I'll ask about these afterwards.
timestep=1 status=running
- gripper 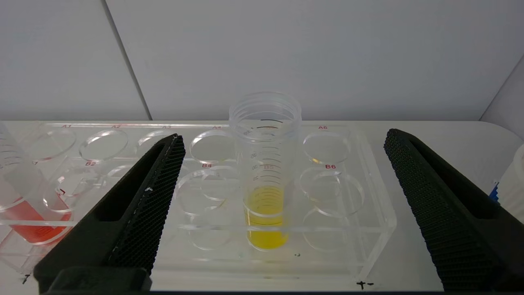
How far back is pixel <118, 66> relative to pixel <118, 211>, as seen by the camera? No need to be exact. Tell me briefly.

Measured from the camera, pixel <118, 66> sits behind pixel <118, 211> by 19cm.

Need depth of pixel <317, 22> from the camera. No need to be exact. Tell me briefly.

Pixel <317, 22> sits 24cm from the camera.

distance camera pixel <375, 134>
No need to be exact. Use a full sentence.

Seen from the camera, pixel <375, 134> lies at a depth of 28cm.

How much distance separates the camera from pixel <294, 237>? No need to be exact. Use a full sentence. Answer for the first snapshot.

From where the picture was taken, pixel <294, 237> is about 19cm away.

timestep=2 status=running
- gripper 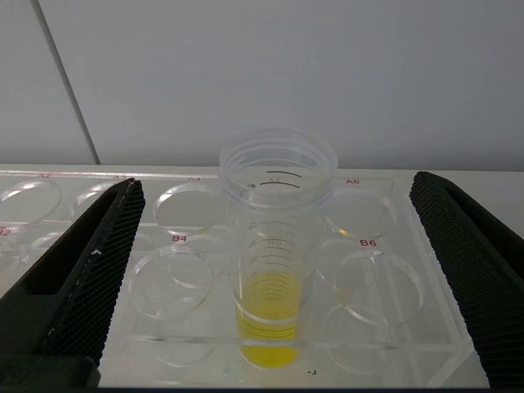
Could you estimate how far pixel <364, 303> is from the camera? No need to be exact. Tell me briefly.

The camera is separated from pixel <364, 303> by 18cm.

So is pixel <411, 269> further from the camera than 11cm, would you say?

Yes

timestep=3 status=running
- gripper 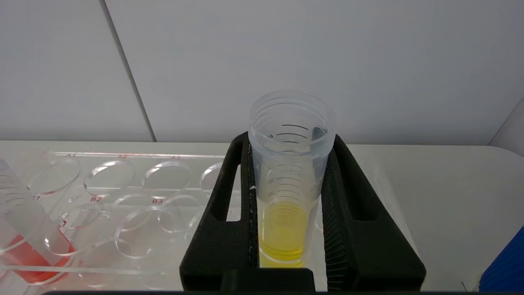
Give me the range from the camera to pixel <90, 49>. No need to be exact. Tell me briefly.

Looking through the camera, pixel <90, 49> is about 24cm away.

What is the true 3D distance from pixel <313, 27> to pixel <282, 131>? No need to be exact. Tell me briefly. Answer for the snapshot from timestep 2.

Going straight from pixel <313, 27> to pixel <282, 131> covers 8cm.

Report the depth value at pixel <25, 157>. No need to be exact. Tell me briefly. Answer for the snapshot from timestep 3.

The camera's distance to pixel <25, 157> comes out to 29cm.

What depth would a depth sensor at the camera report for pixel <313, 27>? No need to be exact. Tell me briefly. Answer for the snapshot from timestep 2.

Measured from the camera, pixel <313, 27> is 23cm away.

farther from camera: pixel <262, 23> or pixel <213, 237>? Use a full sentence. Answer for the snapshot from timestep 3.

Of pixel <262, 23> and pixel <213, 237>, the more remote from the camera is pixel <262, 23>.

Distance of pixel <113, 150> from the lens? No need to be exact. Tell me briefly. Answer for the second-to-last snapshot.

The estimated depth of pixel <113, 150> from the camera is 29cm.

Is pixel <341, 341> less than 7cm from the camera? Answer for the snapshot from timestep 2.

No

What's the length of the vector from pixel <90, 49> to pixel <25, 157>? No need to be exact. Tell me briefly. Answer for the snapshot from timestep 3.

The 3D distance between pixel <90, 49> and pixel <25, 157> comes to 15cm.

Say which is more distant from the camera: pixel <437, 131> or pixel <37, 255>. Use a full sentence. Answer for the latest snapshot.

Of pixel <437, 131> and pixel <37, 255>, the one with the larger depth is pixel <437, 131>.

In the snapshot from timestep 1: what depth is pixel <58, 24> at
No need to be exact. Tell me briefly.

The range from the camera to pixel <58, 24> is 25cm.

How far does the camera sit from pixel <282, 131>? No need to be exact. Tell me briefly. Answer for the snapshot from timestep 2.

Pixel <282, 131> appears at a camera distance of 27cm.

